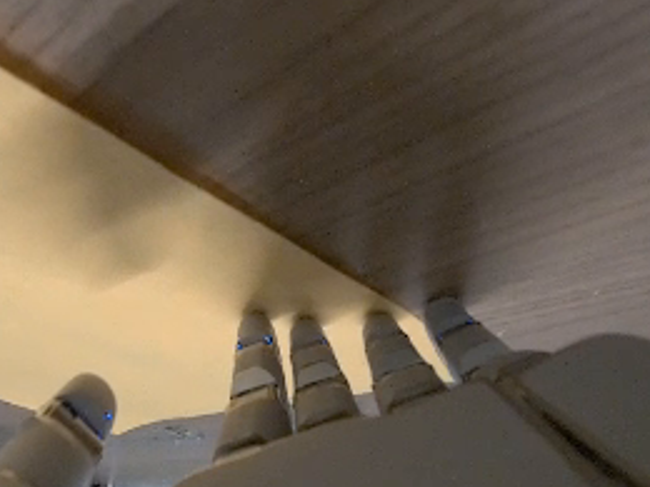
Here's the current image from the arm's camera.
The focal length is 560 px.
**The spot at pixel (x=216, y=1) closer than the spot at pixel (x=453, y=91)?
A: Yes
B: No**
A

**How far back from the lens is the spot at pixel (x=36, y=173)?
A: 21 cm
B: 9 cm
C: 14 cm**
C

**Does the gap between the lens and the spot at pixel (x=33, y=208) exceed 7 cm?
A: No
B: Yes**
B

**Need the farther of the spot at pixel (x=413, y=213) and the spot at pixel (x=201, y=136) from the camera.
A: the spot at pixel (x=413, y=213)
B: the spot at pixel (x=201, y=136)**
A

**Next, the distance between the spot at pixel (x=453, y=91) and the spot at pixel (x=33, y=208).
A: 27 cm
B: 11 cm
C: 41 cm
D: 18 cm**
B

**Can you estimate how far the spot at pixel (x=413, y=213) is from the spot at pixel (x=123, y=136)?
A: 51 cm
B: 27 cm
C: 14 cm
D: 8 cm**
D

